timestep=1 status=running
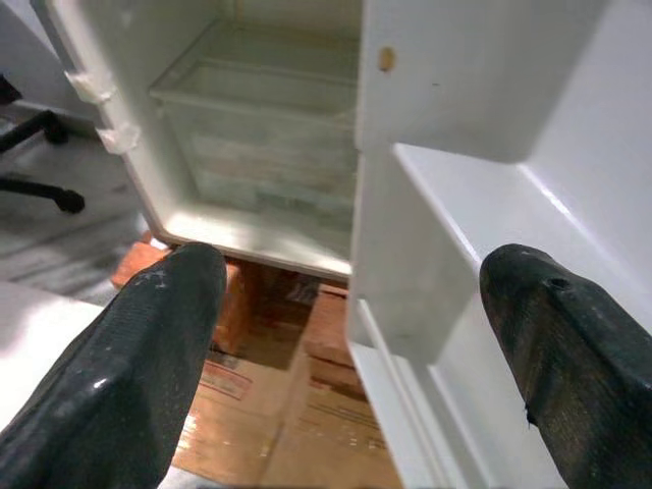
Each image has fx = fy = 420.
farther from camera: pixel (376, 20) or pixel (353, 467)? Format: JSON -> {"answer": "pixel (353, 467)"}
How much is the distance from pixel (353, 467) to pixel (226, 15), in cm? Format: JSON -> {"answer_cm": 81.2}
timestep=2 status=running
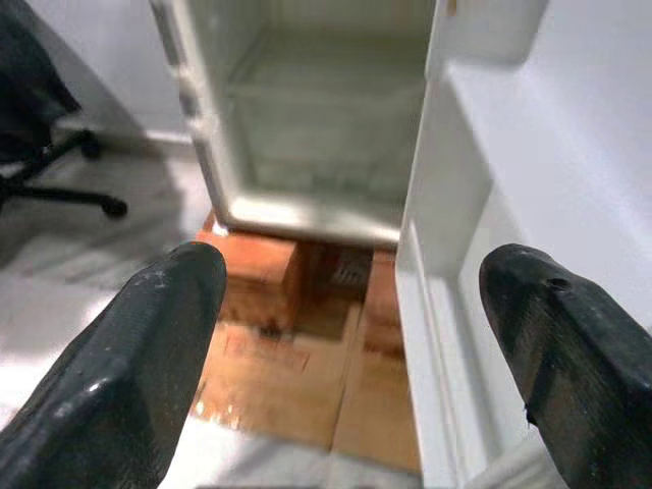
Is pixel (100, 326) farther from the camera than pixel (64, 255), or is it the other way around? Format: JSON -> {"answer": "pixel (64, 255)"}
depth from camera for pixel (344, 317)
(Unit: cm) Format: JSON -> {"answer_cm": 92.2}
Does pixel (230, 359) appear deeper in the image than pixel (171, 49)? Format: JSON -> {"answer": true}
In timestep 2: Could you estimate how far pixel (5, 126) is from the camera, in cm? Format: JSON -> {"answer_cm": 78.0}
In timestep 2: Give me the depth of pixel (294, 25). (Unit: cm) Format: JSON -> {"answer_cm": 81.5}
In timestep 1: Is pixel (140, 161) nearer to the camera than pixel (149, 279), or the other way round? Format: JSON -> {"answer": "pixel (149, 279)"}
